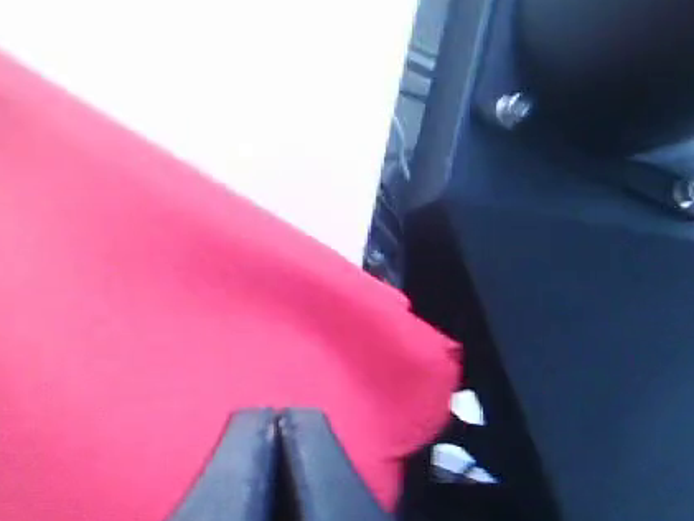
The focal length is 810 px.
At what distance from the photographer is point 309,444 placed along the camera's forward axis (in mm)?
103

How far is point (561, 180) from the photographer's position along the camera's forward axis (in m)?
0.284

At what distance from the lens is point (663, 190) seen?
30.2cm

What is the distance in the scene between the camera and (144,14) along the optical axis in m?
0.226

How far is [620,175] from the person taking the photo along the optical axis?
11.64 inches

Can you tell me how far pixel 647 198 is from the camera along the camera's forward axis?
302mm

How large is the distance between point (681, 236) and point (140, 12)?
0.207m

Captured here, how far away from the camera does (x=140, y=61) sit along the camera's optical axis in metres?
0.223

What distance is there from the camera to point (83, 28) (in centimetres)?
21.6

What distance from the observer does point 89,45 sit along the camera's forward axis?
0.217 metres

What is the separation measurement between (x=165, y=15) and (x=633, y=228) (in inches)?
6.96

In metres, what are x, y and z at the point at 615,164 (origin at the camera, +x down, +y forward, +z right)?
(-0.034, 0.295, 0.093)

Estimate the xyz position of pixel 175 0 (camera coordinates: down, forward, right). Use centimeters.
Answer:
(-7.5, 23.0, -4.9)

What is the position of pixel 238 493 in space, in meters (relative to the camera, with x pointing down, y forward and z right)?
(0.026, 0.089, -0.012)
